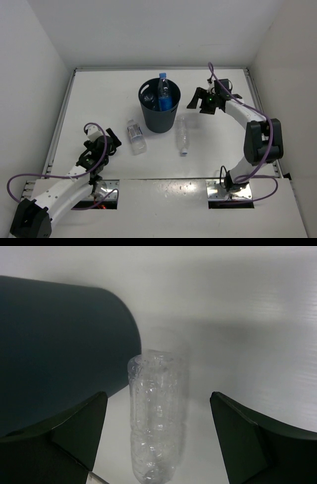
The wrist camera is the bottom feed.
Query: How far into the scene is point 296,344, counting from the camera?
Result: 16.7 cm
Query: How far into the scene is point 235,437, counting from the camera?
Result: 10.2 cm
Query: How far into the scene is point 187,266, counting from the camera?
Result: 19.8 cm
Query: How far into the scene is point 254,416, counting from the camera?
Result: 9.2 cm
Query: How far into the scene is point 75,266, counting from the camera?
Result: 28.5 cm
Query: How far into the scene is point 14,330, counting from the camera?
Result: 13.6 cm
